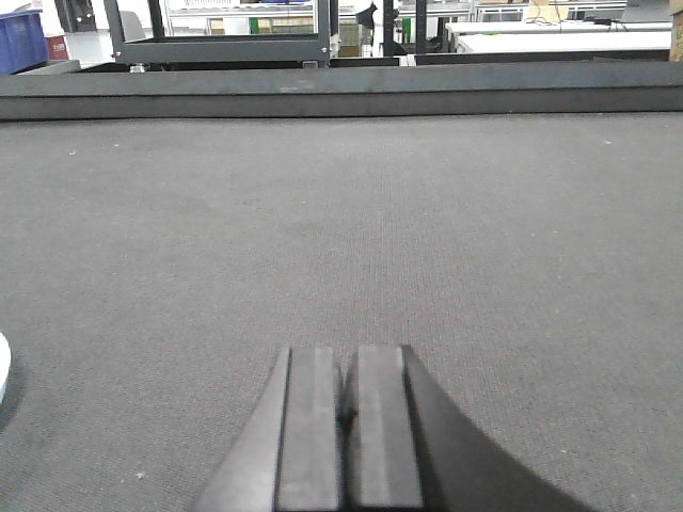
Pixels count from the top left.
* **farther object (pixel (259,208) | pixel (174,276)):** pixel (259,208)
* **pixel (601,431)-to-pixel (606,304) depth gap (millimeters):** 104
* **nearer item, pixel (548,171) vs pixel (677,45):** pixel (548,171)
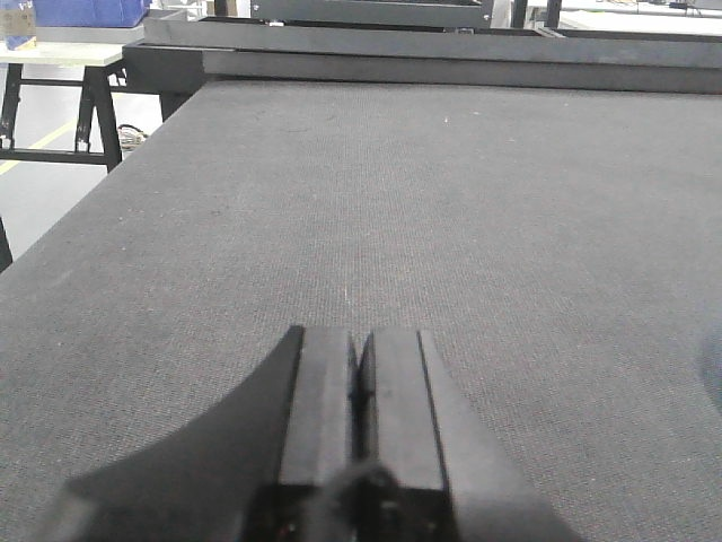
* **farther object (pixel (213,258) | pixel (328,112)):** pixel (328,112)
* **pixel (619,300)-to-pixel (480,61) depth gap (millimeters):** 576
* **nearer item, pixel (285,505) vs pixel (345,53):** pixel (285,505)
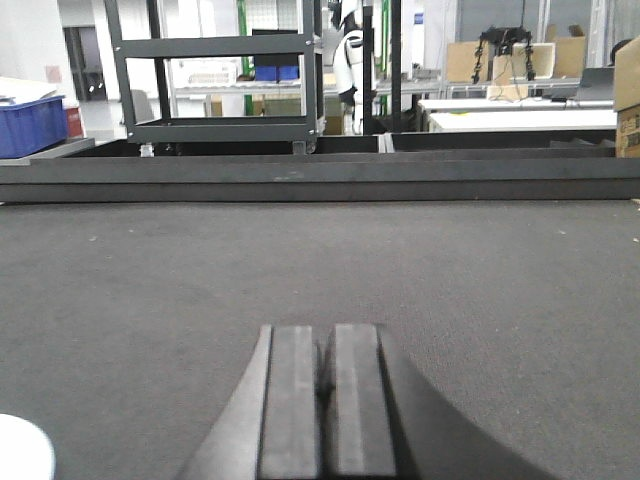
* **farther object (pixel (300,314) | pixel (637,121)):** pixel (637,121)
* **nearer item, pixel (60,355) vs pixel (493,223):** pixel (60,355)
